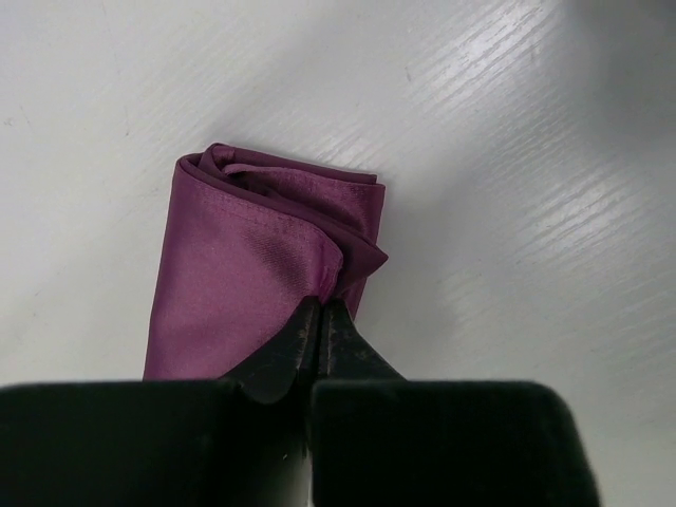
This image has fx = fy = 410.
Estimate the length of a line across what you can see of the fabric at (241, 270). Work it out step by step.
Actual size ~ 7.9 cm
Opposite edges: (161, 258), (361, 290)
Size in the image = sqrt((361 - 161)**2 + (290 - 258)**2) = 203 px
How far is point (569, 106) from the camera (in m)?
0.141
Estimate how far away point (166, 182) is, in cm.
17.5
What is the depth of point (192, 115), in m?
0.166
